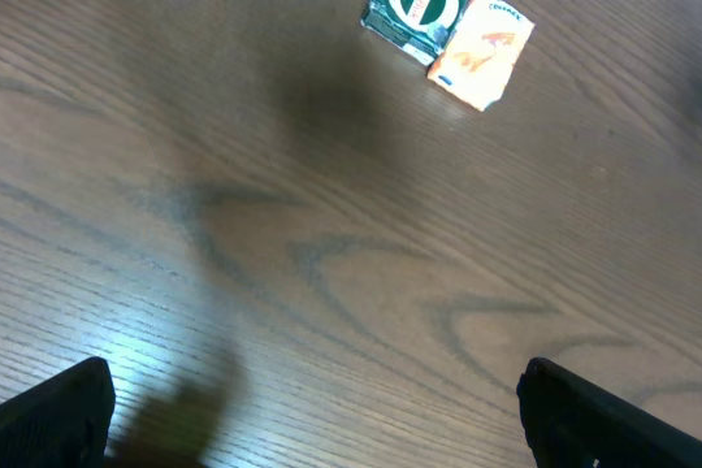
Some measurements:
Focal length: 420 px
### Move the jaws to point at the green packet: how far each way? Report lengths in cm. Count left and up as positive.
[-7.2, 7.6]

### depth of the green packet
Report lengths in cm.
29.2

